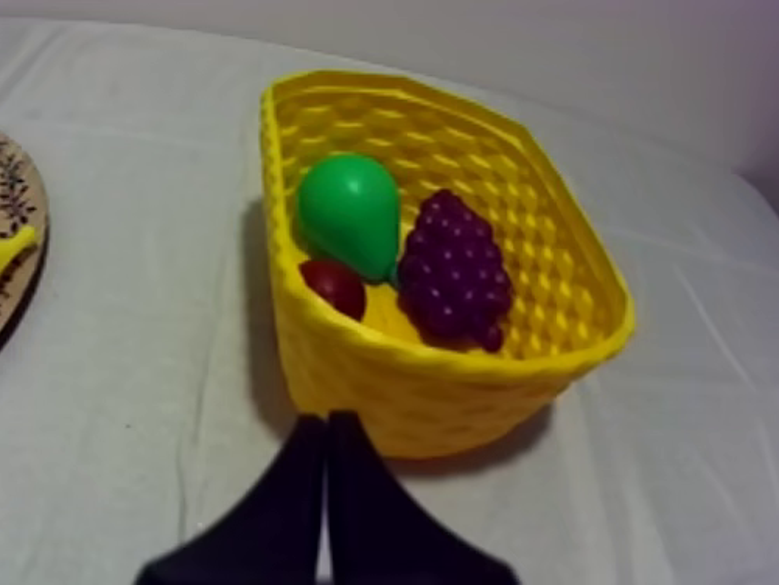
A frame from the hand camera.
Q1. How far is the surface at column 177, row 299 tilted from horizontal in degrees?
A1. 0

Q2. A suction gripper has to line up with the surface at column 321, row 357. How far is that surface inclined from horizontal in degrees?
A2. 80

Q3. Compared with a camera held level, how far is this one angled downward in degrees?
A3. 44

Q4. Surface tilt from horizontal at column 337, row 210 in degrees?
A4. 56

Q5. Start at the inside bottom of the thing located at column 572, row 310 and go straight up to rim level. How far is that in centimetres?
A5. 10

